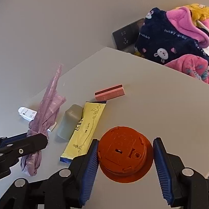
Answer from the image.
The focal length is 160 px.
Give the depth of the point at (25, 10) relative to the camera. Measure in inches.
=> about 13.8 in
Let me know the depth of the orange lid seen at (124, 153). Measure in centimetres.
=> about 10.2 cm
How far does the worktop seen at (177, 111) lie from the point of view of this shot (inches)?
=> about 10.4 in
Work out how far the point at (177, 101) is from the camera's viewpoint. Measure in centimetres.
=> about 27.9 cm
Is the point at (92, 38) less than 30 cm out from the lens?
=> nope
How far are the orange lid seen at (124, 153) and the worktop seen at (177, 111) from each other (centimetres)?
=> about 20.4 cm
